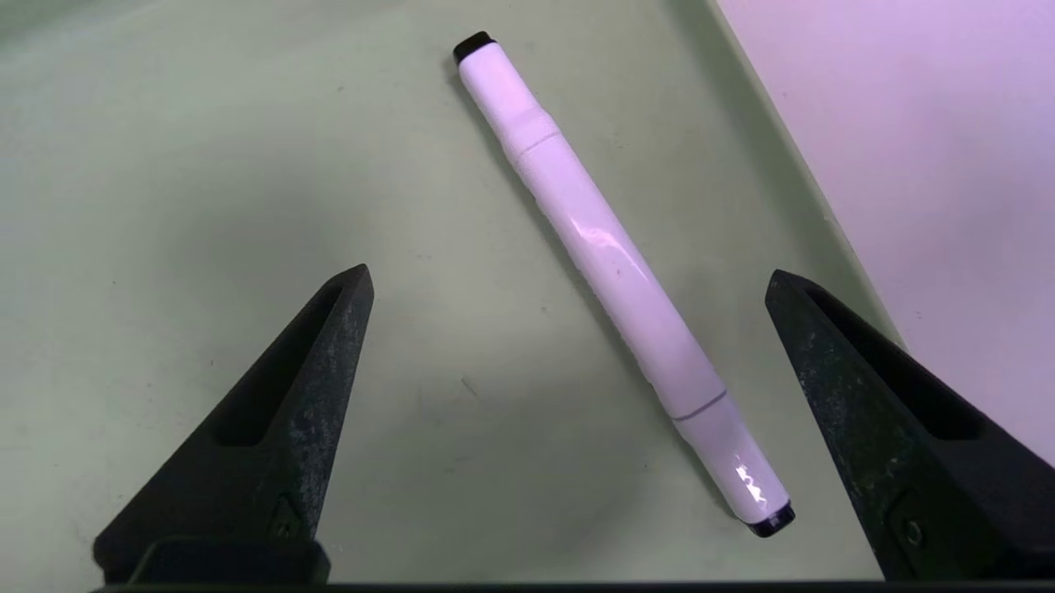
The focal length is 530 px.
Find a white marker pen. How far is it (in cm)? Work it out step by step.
Pixel: (668, 352)
Endpoints: (469, 38), (778, 530)
Size in pixels = sqrt((778 - 469)^2 + (530 - 38)^2) = 581 px
Real size ≈ 15.1 cm
Depth = focal length * real size / size in pixels = 530 * 15.1 / 581 = 13.8 cm
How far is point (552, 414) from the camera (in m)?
0.15
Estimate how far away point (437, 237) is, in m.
0.15
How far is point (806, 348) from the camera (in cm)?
10.6
